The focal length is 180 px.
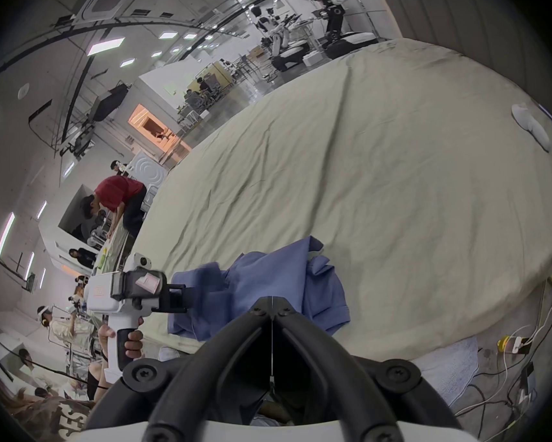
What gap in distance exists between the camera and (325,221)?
0.944 feet

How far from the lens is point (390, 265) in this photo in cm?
20.0

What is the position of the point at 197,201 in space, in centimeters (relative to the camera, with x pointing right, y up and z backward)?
(-27.3, 7.0, -60.2)

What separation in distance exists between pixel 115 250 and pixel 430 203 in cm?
215.2

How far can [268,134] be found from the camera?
566 mm

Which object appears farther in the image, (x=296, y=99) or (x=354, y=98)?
(x=296, y=99)

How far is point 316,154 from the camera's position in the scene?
1.240 feet

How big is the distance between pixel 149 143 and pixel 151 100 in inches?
74.07

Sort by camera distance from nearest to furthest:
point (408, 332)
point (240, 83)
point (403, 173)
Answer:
1. point (408, 332)
2. point (403, 173)
3. point (240, 83)

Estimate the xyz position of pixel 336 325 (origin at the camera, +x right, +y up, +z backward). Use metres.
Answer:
(0.076, -0.131, -0.199)

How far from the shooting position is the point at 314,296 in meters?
0.22

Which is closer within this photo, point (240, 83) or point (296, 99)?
point (296, 99)

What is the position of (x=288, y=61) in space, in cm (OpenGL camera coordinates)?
(27.0, 315.5, -273.3)

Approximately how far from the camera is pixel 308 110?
51.3 cm

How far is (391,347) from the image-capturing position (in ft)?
0.49

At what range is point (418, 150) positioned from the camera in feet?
0.81

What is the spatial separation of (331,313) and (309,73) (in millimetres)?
1063

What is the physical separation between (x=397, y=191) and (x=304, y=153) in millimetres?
231

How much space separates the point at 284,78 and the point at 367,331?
12.286ft

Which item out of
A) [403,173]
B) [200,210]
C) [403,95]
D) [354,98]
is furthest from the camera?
[200,210]

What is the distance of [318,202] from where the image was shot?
1.030ft

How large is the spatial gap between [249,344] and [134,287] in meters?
0.24

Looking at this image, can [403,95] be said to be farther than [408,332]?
Yes
